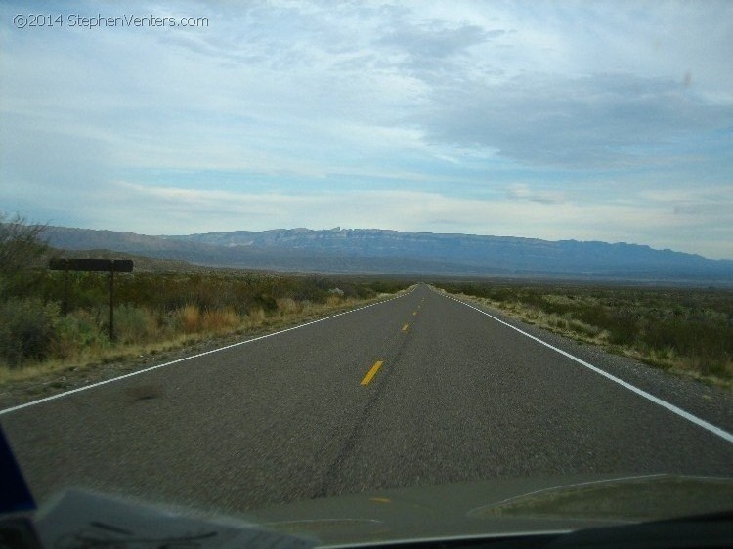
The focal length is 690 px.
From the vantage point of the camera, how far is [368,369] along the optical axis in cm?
1263

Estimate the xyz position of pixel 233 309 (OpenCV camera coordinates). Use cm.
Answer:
(-506, 132, 2630)

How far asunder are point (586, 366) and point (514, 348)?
10.7 ft

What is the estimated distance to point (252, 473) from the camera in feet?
19.6

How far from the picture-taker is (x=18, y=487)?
3832 mm

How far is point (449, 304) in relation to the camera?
42188 mm

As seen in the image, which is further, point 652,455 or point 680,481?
point 652,455

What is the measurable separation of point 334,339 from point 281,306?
14.2 m

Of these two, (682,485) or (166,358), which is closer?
(682,485)

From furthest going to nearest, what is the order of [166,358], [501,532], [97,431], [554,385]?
[166,358]
[554,385]
[97,431]
[501,532]

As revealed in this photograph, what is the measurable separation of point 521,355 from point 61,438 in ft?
33.9

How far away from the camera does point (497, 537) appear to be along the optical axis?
3.48 m

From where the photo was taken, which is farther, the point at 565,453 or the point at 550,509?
the point at 565,453

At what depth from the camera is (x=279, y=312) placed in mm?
30594

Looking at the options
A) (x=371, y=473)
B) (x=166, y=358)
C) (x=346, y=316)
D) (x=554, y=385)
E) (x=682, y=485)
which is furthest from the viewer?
(x=346, y=316)

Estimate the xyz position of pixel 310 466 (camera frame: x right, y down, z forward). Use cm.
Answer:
(-50, 172, 620)

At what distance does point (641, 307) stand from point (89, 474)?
5152cm

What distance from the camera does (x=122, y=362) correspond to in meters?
13.6

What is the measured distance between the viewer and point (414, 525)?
375cm

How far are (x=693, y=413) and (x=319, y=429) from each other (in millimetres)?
4847

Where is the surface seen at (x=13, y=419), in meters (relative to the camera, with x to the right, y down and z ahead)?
(-4.16, 1.71, 8.17)

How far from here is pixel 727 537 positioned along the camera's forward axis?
10.5 ft

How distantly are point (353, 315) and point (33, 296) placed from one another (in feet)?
52.6
